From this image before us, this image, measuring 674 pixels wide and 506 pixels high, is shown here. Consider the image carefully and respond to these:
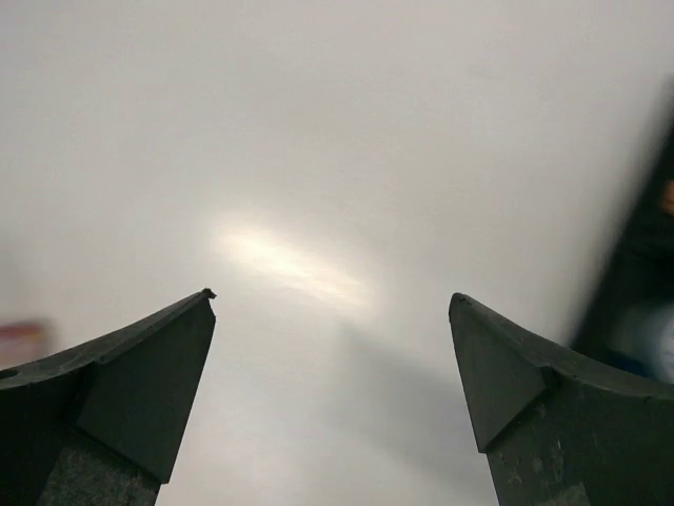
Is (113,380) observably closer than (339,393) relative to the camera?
Yes

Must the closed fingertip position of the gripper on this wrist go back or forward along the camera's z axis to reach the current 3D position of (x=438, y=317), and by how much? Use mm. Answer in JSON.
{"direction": "forward", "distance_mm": 169}

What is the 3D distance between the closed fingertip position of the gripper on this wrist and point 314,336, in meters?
0.19

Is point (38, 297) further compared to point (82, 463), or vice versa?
point (38, 297)

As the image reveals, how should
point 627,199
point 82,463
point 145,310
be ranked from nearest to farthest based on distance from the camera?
point 82,463, point 627,199, point 145,310

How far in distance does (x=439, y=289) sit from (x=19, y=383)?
28.3cm

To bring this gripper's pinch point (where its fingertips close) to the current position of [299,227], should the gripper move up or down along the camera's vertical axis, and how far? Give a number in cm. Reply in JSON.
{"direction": "up", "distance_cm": 3.8}

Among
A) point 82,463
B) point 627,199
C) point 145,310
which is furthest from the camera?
point 145,310

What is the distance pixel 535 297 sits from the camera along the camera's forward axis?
1.019ft

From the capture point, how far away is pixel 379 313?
0.33 m

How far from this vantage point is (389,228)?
0.34m

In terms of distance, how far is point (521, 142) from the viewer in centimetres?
33.2

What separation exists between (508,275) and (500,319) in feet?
0.72

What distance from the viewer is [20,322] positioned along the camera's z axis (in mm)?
370

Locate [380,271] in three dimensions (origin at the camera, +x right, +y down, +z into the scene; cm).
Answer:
(2.7, 1.7, 33.1)

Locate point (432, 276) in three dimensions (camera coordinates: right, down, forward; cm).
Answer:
(6.7, 2.1, 32.4)

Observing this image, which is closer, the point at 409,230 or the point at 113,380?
the point at 113,380

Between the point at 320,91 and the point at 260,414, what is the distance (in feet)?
0.91

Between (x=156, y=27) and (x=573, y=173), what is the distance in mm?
406

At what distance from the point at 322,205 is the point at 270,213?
4.6 cm

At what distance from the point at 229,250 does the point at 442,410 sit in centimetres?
21.4

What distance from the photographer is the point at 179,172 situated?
372 millimetres

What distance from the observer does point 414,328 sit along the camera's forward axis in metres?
0.32

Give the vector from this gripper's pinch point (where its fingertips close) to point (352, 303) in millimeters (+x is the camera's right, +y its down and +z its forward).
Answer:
(10, 23, 181)

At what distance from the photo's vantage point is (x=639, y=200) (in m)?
0.28

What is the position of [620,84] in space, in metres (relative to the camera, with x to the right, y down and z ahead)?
(0.221, -0.133, 0.329)

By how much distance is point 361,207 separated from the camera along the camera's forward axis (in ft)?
1.12
